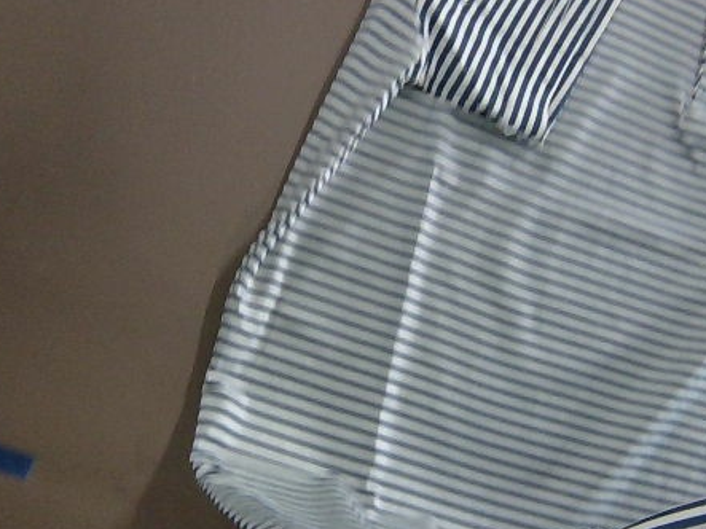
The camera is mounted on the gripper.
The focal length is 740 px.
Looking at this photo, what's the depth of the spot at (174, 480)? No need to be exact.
32 cm.
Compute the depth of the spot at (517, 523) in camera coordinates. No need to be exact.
35 cm.
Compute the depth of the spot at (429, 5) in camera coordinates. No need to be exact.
35 cm.
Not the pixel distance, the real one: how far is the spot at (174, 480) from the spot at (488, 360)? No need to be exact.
15 cm.
